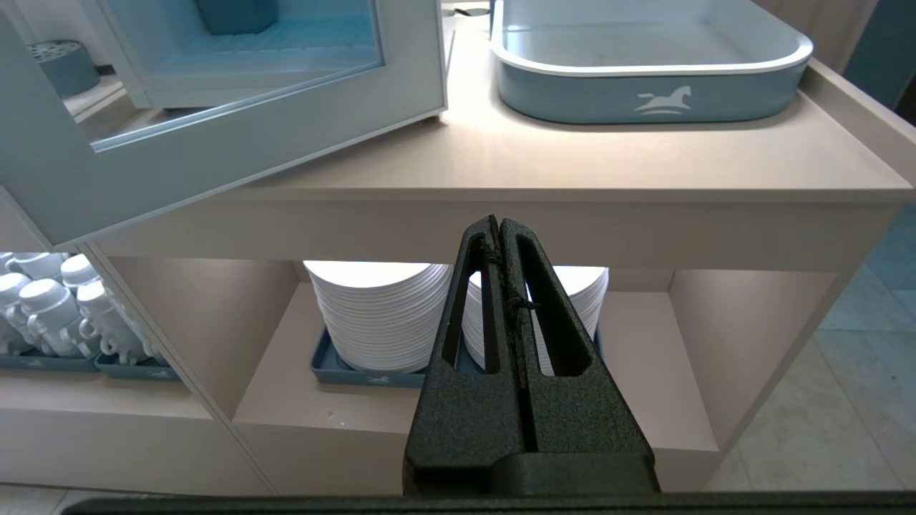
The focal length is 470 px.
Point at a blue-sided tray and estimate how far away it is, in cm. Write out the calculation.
Position in the image: (643, 79)
Opposite edges: (493, 62), (808, 62)
Size in pixels = 808 − 493 = 315 px
Physical size ≈ 31.9 cm
Depth = focal length × physical size ÷ size in pixels = 470 × 31.9 ÷ 315 = 47.6 cm
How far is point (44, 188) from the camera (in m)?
0.342
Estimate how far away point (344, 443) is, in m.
0.821
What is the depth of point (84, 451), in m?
0.952
